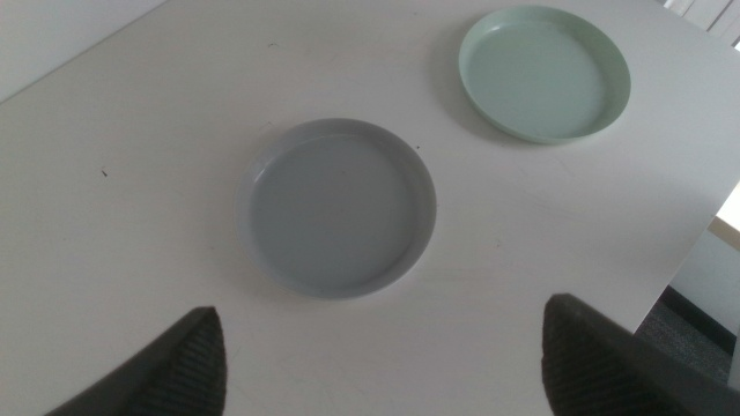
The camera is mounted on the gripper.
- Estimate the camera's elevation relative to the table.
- The camera is at 18 inches.
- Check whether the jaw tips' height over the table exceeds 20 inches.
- Nope
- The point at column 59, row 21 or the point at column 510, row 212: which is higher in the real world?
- The point at column 59, row 21 is higher.
